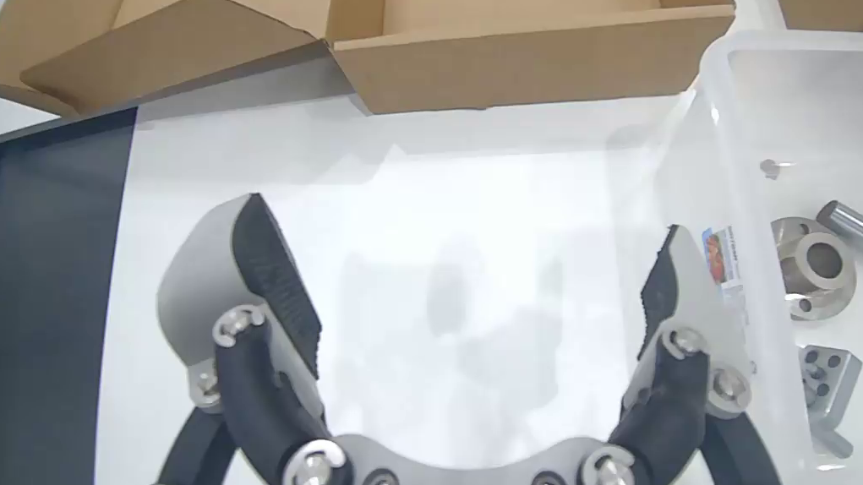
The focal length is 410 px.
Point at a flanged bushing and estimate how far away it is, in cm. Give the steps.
Location: (815, 267)
Edge pixels: (807, 218), (828, 318)
Apparent span = sqrt((828 - 807)^2 + (318 - 218)^2) = 102 px
True span: about 5.4 cm
Distance from the camera = focal length * true span / apparent span = 410 * 5.4 / 102 = 21.7 cm
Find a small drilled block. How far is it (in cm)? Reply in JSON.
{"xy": [828, 385], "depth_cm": 18.1}
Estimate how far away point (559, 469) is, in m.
0.061
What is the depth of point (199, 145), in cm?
28.5
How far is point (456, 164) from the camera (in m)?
0.258
